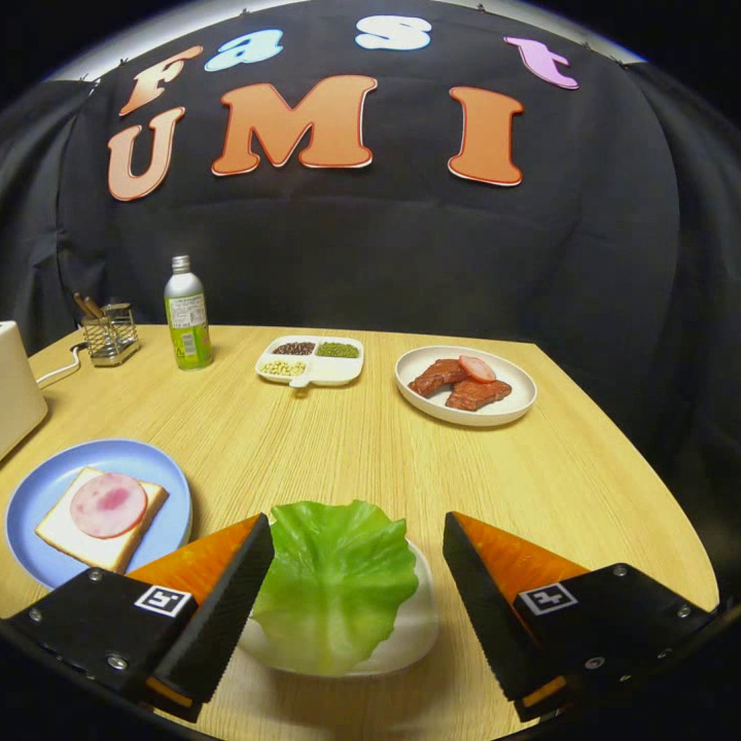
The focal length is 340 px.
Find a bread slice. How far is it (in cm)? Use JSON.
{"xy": [102, 552], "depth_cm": 16.3}
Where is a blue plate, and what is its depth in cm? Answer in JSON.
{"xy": [126, 456], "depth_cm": 26.8}
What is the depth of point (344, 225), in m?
0.64
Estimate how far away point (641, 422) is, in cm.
72.0
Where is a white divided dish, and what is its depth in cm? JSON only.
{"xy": [331, 372], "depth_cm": 48.0}
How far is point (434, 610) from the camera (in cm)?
16.6
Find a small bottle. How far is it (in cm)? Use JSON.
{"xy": [184, 291], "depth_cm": 43.5}
